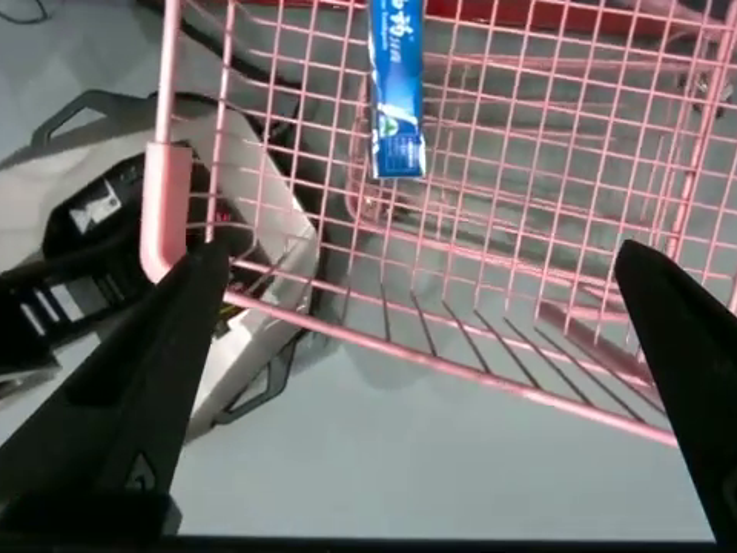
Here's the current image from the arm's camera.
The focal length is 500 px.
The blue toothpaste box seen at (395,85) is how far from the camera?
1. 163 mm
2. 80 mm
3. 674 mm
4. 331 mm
4. 331 mm
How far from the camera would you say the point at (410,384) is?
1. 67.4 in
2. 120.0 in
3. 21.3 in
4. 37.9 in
4. 37.9 in
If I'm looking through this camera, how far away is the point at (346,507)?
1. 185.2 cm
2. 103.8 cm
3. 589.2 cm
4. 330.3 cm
2. 103.8 cm
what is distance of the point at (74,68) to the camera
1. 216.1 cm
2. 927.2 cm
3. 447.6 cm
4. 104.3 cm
4. 104.3 cm
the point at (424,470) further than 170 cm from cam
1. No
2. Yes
1. No
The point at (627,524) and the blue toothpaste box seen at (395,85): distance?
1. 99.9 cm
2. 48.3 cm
1. 99.9 cm
